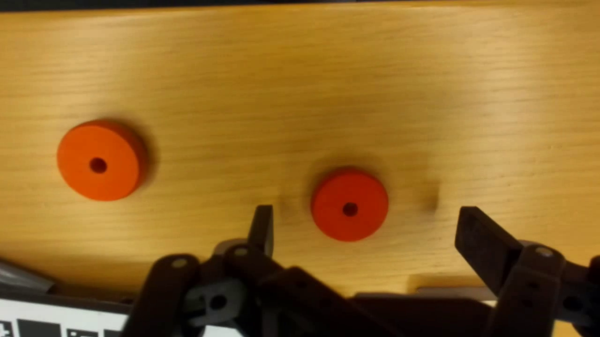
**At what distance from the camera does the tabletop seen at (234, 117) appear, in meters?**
0.157 meters

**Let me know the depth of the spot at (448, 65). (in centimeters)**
15.3 centimeters

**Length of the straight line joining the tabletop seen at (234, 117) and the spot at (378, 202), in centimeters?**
7.8 centimeters

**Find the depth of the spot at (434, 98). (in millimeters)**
158 millimeters

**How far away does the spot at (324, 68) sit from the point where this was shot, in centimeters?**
15.2 centimeters

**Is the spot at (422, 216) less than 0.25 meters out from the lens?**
Yes

